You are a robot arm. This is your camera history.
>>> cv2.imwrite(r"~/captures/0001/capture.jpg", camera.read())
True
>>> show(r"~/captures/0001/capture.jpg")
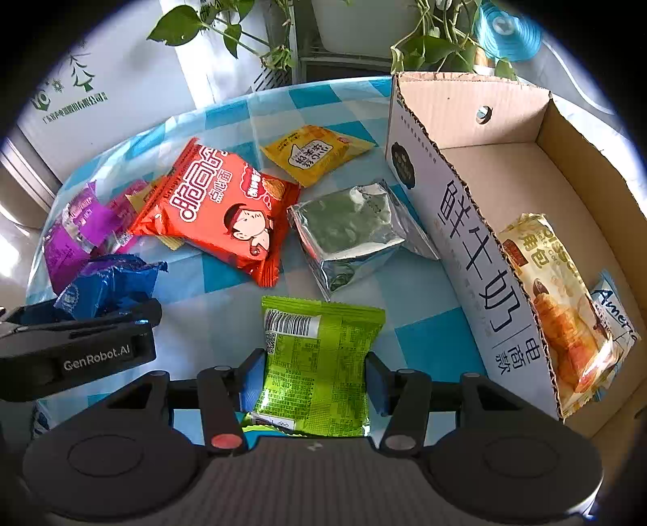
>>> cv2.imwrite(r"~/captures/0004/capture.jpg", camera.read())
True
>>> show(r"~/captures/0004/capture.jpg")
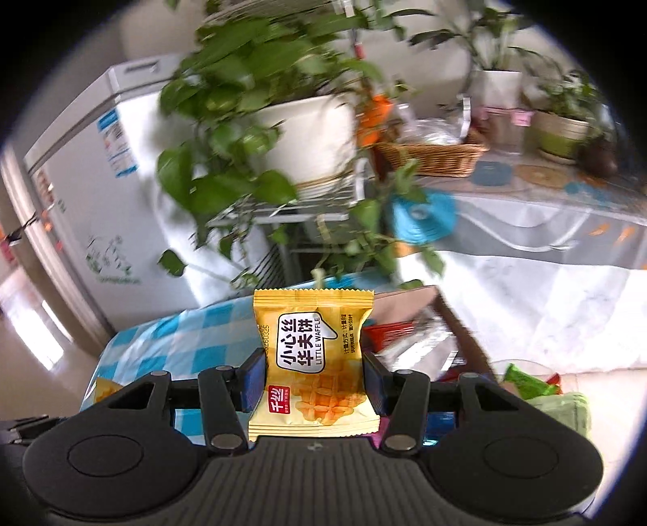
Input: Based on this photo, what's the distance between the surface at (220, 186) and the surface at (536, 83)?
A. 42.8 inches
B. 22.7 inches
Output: B. 22.7 inches
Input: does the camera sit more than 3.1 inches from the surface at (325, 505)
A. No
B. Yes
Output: A. No
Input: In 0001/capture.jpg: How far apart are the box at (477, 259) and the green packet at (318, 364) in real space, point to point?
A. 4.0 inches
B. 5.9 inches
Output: A. 4.0 inches
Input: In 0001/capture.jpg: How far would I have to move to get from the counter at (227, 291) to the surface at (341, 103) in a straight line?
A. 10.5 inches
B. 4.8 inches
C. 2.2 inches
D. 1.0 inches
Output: A. 10.5 inches
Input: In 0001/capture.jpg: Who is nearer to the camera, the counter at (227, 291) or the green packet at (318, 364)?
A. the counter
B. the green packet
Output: B. the green packet
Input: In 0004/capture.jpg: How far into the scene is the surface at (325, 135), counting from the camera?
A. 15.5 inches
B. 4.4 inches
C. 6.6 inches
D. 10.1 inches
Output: A. 15.5 inches
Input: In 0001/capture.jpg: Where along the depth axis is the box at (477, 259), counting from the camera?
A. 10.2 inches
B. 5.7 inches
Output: B. 5.7 inches
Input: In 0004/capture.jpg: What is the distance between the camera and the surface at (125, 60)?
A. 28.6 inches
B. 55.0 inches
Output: A. 28.6 inches
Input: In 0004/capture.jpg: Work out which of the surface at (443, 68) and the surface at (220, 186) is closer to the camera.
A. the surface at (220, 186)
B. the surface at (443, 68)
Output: A. the surface at (220, 186)
